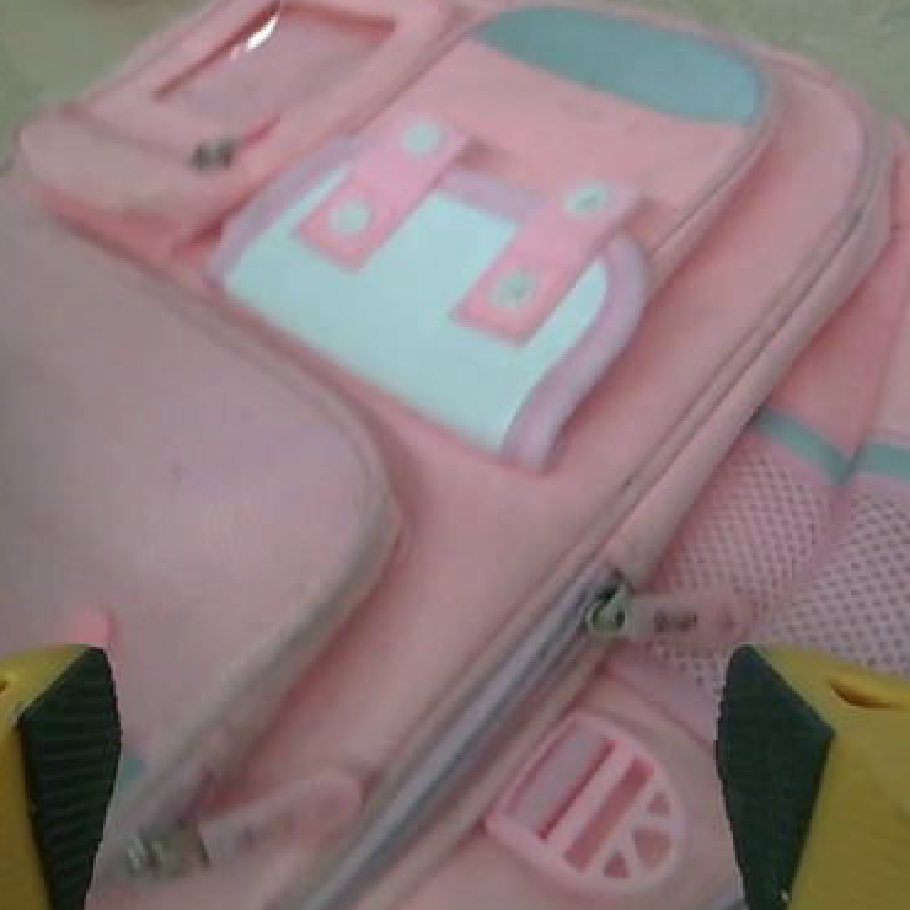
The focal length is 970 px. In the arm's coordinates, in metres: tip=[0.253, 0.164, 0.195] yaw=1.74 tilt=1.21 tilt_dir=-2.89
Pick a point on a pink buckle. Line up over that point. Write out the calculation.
Pink buckle: at (591, 822)
Going straight down, the gripper lands at: (543, 906)
Error right in the image ≈ 0.008 m
Error up in the image ≈ 0.021 m
Image right, in the arm's axes = (cos(yaw), sin(yaw)) = (cos(1.74), sin(1.74)) = (-0.168, 0.986)
Image up, in the arm's axes = (-sin(yaw), cos(yaw)) = (-0.986, -0.168)
Move = error right × image right + error up × image up = 0.008 × (-0.168, 0.986) + 0.021 × (-0.986, -0.168) = (-0.022, 0.004) m
Goal = tip + move = (0.253, 0.164) + (-0.022, 0.004) = (0.231, 0.168) m
Distance to move = √((-0.022)² + 0.004²) = 0.022 m
Lined up before the move (within 0.02 m)? 0.022 ≥ 0.02, so no
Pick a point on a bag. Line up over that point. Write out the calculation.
Bag: at (443, 323)
Going straight down, the gripper lands at: (543, 906)
Error right in the image ≈ -0.014 m
Error up in the image ≈ 0.131 m
Image right, in the arm's axes = (cos(yaw), sin(yaw)) = (cos(1.74), sin(1.74)) = (-0.168, 0.986)
Image up, in the arm's axes = (-sin(yaw), cos(yaw)) = (-0.986, -0.168)
Move = error right × image right + error up × image up = -0.014 × (-0.168, 0.986) + 0.131 × (-0.986, -0.168) = (-0.127, -0.036) m
Goal = tip + move = (0.253, 0.164) + (-0.127, -0.036) = (0.126, 0.128) m
Distance to move = √((-0.127)² + (-0.036)²) = 0.132 m
Lined up before the move (within 0.02 m)? 0.132 ≥ 0.02, so no
